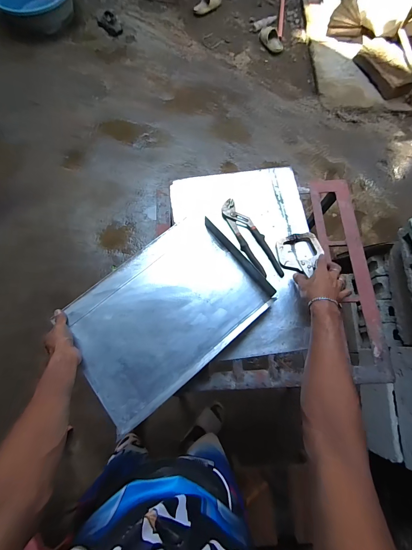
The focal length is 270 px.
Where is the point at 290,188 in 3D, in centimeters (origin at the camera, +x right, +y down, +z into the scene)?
(23.6, -24.3, 75.5)

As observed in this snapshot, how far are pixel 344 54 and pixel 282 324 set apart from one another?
2.433m

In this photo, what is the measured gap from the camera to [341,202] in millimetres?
739

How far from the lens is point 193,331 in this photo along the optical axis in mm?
640

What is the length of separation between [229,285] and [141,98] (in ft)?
6.669

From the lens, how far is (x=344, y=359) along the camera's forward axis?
0.453m

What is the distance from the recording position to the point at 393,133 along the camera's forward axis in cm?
191.9

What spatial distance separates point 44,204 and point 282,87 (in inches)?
75.68

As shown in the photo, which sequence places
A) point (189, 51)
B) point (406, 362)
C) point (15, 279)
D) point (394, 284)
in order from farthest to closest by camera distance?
point (189, 51) > point (15, 279) > point (394, 284) > point (406, 362)

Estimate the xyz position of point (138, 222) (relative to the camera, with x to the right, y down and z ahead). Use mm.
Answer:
(-431, -334, 1722)

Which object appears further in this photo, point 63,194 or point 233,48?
point 233,48

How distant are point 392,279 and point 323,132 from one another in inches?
50.31

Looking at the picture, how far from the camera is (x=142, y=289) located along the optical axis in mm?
671

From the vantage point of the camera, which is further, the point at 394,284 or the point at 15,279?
the point at 15,279

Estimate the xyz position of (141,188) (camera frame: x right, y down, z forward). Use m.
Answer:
(-0.431, -0.579, 1.812)

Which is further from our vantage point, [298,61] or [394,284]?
[298,61]

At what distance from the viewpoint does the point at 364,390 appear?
3.808 feet

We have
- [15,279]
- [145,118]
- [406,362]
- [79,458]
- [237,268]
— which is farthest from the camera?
[145,118]

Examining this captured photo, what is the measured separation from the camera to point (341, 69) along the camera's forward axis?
206.8 cm

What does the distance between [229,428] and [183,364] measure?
93.6 cm

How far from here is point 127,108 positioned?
79.36 inches

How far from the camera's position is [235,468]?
1.146 m

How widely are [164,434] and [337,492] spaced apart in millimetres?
1201
